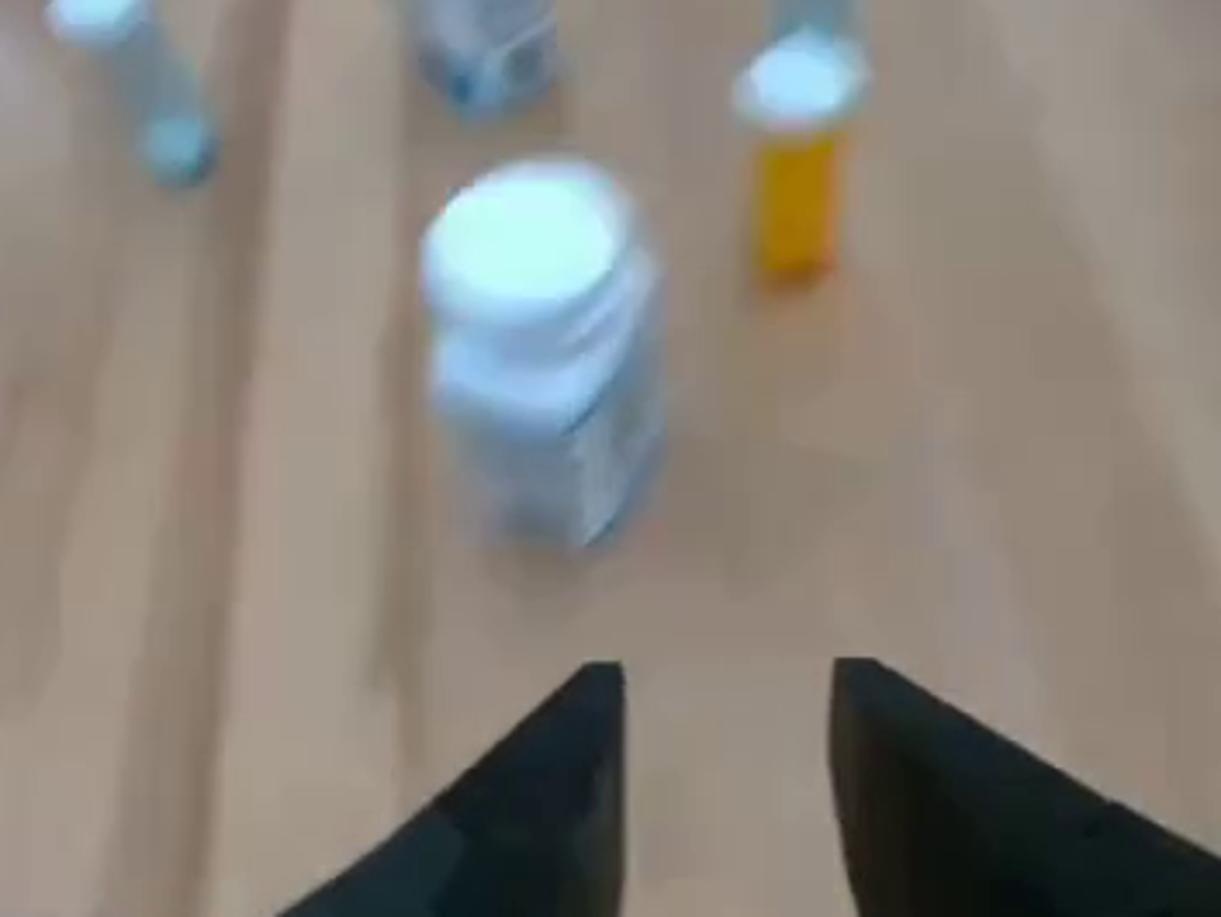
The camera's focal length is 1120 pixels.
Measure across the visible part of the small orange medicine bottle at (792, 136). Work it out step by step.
Real size ≈ 6.7 cm
Edges: (768, 280), (810, 31)
Apparent size = √((810 − 768)² + (280 − 31)²) = 253 px
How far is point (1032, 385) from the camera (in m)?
0.289
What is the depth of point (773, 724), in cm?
25.0
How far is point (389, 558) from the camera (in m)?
0.282
